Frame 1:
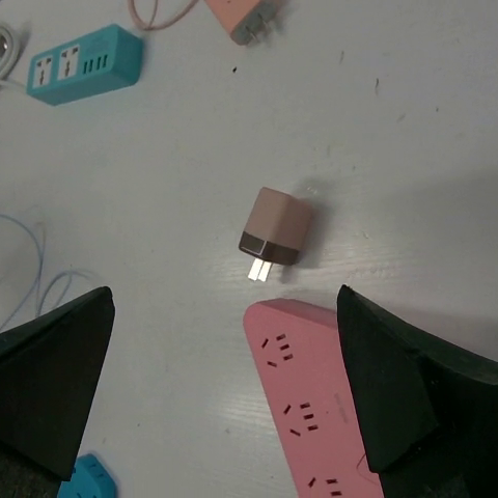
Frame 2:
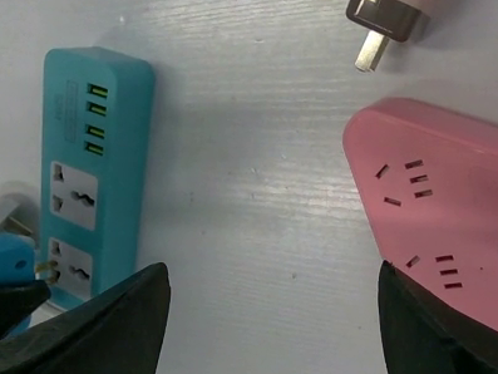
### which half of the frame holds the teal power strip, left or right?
left

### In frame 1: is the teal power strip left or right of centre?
left

